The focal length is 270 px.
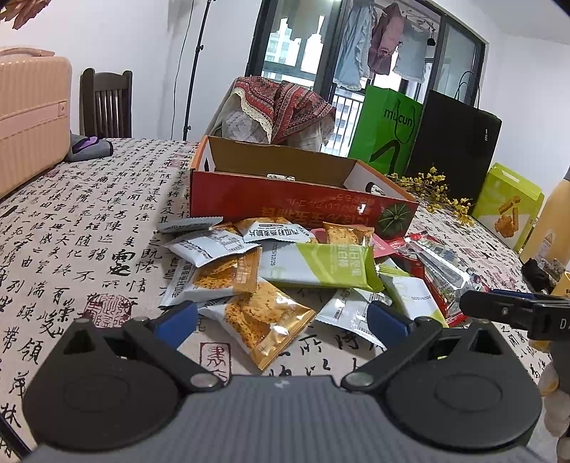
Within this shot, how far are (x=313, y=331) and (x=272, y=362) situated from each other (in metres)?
0.05

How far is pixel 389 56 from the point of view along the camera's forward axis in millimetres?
2368

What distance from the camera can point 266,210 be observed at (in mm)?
328

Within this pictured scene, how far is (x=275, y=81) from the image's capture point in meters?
1.22

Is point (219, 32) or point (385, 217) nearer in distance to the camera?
point (385, 217)

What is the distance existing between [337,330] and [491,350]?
159 millimetres

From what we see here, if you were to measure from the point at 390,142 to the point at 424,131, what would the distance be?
126 millimetres

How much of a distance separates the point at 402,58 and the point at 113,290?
11.280ft

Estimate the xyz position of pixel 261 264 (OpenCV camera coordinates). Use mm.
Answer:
(-20, 24, 241)

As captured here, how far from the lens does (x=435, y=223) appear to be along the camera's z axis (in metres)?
0.53

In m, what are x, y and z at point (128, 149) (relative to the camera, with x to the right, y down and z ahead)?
(-0.388, -0.221, 0.560)

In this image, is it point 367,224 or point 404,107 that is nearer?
point 367,224

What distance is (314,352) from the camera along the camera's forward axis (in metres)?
0.19

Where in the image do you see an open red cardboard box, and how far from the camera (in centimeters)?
[285,203], 32.6 centimeters

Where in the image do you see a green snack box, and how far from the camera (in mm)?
(509,207), 544 mm

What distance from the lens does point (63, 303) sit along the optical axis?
6.48 inches

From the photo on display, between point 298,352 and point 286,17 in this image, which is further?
point 286,17

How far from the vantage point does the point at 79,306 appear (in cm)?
16.9

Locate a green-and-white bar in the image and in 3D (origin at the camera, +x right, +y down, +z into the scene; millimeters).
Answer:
[321,265], at (35, 26, 240)

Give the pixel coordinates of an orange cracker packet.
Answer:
(264, 321)

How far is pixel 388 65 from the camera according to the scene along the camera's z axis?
2.69 meters
